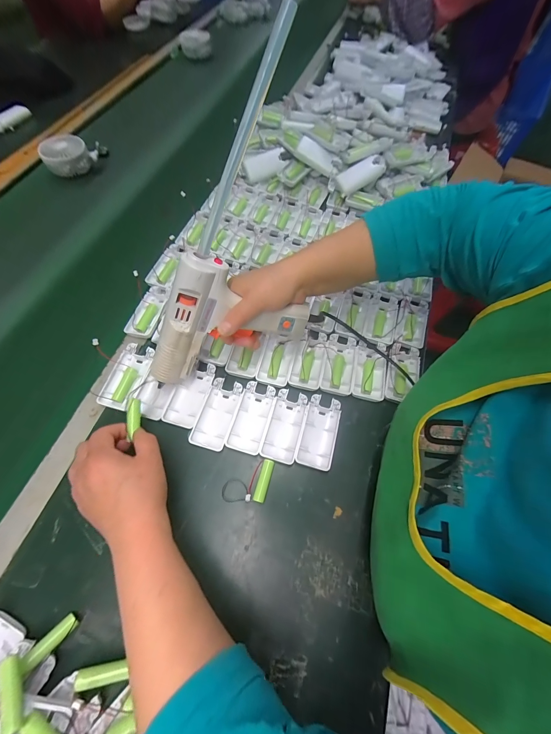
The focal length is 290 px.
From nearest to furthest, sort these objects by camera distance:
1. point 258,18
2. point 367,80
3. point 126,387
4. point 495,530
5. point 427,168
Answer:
point 495,530 < point 126,387 < point 427,168 < point 367,80 < point 258,18

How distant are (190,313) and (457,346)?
27.5 cm

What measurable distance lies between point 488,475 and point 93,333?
688 millimetres

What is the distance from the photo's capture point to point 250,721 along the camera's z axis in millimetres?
186

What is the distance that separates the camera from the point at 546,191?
0.831ft

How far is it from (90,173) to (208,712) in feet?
2.89

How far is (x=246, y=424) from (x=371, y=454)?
0.17 metres

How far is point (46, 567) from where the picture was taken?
12.39 inches

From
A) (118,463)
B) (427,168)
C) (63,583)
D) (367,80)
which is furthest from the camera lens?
(367,80)

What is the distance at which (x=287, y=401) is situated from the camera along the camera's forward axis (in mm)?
405

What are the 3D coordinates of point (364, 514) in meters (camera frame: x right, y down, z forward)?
(0.108, 0.179, 0.354)

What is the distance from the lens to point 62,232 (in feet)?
2.17

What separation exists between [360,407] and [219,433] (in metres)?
0.20

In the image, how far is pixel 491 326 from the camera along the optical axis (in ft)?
0.81

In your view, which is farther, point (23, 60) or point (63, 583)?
point (23, 60)

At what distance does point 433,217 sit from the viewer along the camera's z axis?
30.6 centimetres

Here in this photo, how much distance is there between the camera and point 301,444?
1.240 feet

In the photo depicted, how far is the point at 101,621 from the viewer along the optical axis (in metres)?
0.29

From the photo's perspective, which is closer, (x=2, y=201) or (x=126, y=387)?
(x=126, y=387)

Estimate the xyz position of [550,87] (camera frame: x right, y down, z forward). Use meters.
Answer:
(1.231, -1.252, 1.307)

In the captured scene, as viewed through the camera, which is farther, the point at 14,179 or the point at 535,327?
the point at 14,179

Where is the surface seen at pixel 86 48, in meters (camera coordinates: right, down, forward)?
(-0.596, -1.007, 0.922)

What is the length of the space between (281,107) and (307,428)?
2.516 feet
